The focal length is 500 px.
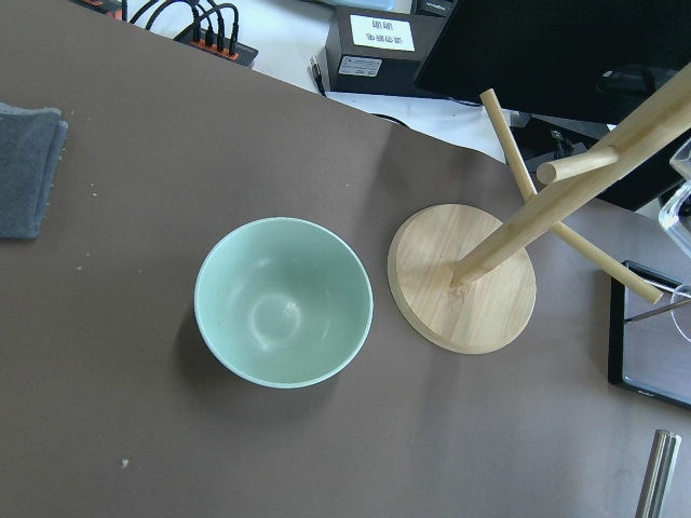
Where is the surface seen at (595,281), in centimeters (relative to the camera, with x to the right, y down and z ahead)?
(25.9, 2.5, 52.0)

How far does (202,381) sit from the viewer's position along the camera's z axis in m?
0.393

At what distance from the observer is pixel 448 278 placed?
46.7cm

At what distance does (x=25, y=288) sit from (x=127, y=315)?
0.262 ft

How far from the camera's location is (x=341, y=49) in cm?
61.0

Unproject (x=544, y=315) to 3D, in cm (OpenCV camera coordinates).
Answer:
(19.4, 5.7, 48.9)

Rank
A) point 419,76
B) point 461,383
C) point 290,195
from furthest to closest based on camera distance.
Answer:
point 419,76 > point 290,195 > point 461,383

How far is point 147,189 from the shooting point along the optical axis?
1.453 feet

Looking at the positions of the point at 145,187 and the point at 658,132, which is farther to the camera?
the point at 145,187

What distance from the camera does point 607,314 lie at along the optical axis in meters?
0.508

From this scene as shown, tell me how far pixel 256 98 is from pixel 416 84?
166 mm

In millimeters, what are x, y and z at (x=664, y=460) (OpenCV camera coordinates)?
(256, 164, 400)

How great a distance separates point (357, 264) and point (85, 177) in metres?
0.250

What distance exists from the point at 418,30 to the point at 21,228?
0.512 m

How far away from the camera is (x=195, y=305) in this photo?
356 mm

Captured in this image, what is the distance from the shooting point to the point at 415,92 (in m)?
0.683

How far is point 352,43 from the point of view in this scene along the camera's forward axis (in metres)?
0.614

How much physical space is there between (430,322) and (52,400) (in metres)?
0.305

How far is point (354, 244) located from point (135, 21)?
36.1cm

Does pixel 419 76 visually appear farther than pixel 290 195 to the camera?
Yes

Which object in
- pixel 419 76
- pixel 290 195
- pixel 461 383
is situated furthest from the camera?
pixel 419 76

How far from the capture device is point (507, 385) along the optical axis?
452 mm

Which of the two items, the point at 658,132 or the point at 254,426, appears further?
the point at 254,426
